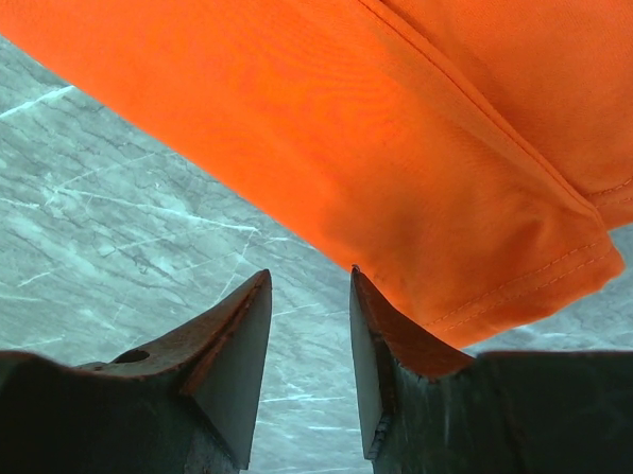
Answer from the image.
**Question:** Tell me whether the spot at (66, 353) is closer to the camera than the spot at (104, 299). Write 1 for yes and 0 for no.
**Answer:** 0

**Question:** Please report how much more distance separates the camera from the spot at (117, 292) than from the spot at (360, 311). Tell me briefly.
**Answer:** Looks like 0.127 meters.

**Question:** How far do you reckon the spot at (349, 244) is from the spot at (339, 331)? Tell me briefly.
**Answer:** Roughly 0.070 meters in a straight line.

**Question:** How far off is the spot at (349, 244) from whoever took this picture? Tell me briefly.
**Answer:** 0.185 meters from the camera.

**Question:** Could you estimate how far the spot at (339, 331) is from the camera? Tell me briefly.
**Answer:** Maybe 0.234 meters.

